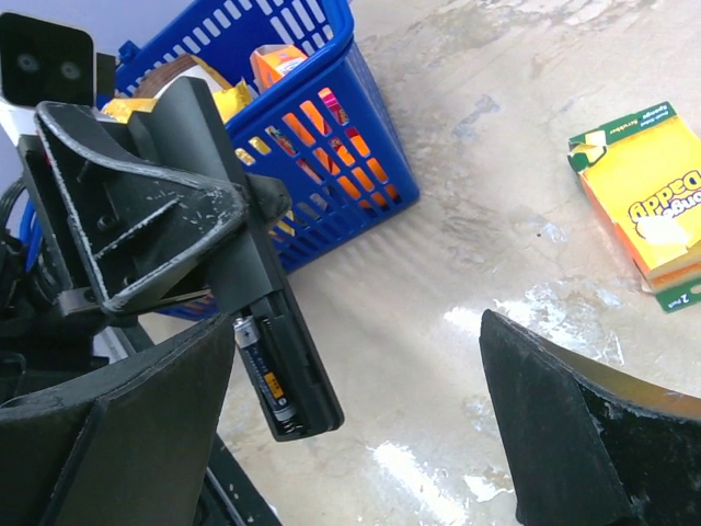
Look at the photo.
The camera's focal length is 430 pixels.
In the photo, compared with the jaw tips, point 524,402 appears lower.
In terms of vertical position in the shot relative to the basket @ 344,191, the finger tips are further down.
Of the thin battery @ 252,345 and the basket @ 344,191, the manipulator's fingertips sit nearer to the thin battery.
